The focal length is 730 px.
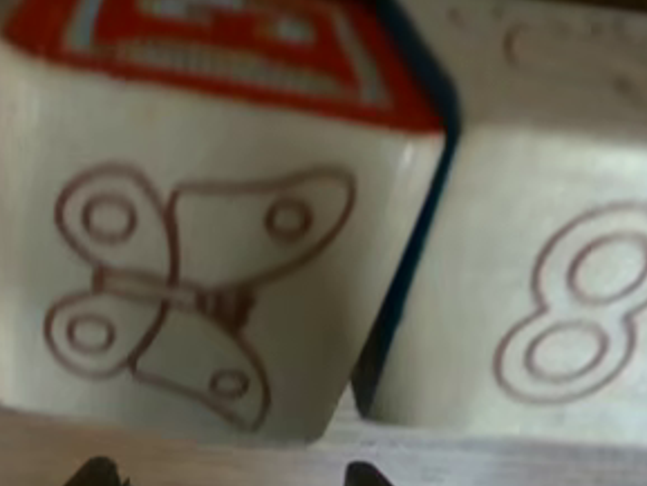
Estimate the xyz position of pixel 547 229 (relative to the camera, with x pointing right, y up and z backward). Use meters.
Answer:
(0.015, 0.001, -0.052)

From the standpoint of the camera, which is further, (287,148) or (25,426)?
(25,426)

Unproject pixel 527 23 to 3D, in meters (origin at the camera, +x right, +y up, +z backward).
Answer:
(0.017, 0.019, -0.065)

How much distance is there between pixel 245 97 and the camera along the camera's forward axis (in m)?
0.045

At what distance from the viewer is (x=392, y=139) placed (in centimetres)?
4.7

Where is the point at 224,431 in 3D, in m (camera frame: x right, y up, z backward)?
(-0.008, -0.015, -0.059)

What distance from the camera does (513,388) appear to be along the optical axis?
6.1 centimetres

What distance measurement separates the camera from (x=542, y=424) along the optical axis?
0.208ft

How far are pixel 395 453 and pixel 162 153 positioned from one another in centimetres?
7.8

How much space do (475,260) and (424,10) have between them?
2.4cm

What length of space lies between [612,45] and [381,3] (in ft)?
0.068

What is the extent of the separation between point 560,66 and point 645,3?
26 mm

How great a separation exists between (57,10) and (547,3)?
4.6cm

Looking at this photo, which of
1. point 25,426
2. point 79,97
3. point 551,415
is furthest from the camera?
point 25,426

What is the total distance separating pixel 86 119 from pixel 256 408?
27mm

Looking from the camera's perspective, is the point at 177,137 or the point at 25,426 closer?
the point at 177,137

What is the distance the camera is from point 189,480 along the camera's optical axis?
109 millimetres

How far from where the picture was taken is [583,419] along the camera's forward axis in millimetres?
64

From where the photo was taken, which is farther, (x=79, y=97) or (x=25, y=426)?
(x=25, y=426)

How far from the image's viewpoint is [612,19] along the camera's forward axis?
0.070 meters

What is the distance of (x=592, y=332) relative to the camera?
58 mm

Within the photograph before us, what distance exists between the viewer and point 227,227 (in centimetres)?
4.8

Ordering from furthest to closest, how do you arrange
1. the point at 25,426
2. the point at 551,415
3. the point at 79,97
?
the point at 25,426, the point at 551,415, the point at 79,97
